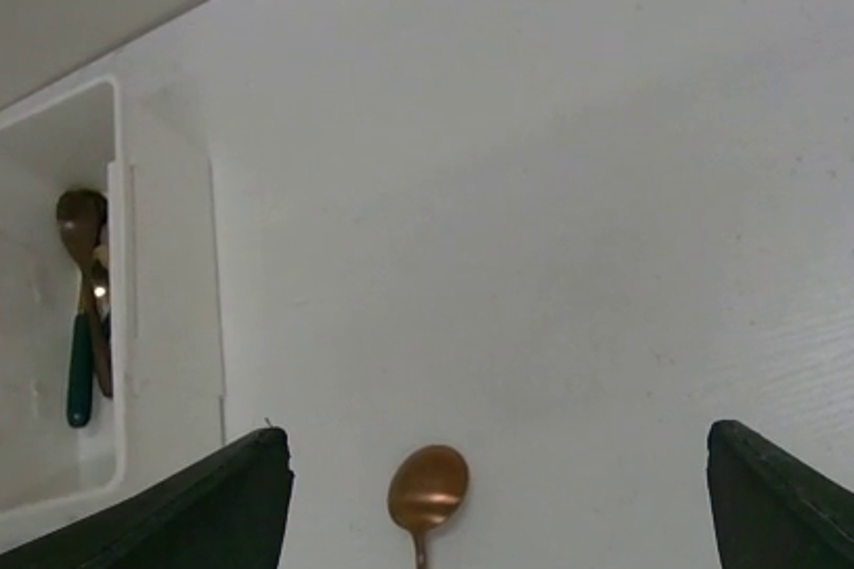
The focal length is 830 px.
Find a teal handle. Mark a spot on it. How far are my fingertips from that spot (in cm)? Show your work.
Where the fingertips would meet: at (497, 443), depth: about 14.9 cm
Teal handle: at (82, 341), depth: about 57.2 cm
Ahead = object depth - fingertip depth = 57.2 - 14.9 = 42.3 cm
Right of the fingertips: about -30.3 cm
Down from the fingertips: about -1.5 cm
Distance = sqrt(ahead^2 + right^2 + down^2) = sqrt(42.3^2 + (-30.3)^2 + (-1.5)^2) = 52.1 cm
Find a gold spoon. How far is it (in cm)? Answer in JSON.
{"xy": [82, 208], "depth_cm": 59.5}
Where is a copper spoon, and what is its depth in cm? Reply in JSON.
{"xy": [427, 492], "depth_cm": 45.3}
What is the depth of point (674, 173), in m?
0.454
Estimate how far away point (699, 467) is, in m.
0.414
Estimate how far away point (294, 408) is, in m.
0.518
